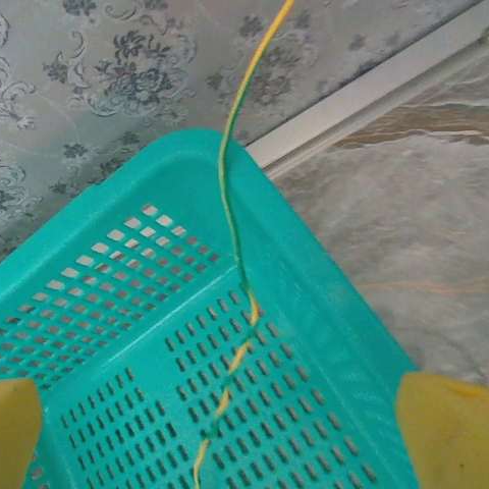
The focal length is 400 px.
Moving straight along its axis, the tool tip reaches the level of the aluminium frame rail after twenty centimetres.
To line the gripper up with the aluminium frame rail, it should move twelve centimetres to the right and six centimetres up.
